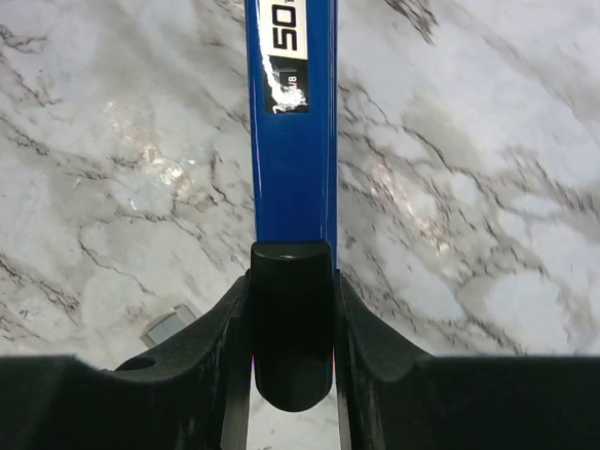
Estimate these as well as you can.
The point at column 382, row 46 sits 214 mm from the camera.
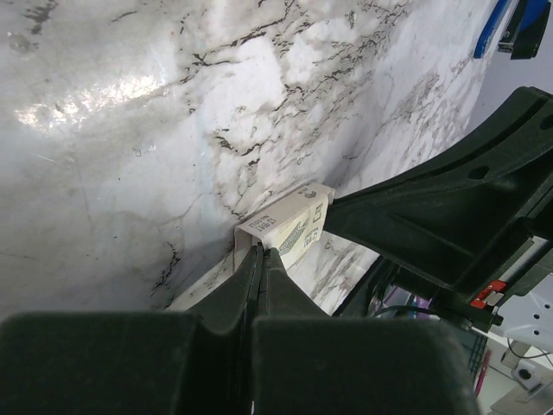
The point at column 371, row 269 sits 426 mm from the camera.
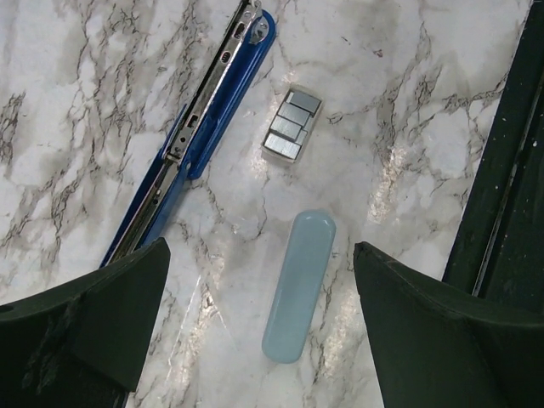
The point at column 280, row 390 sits 252 mm from the camera.
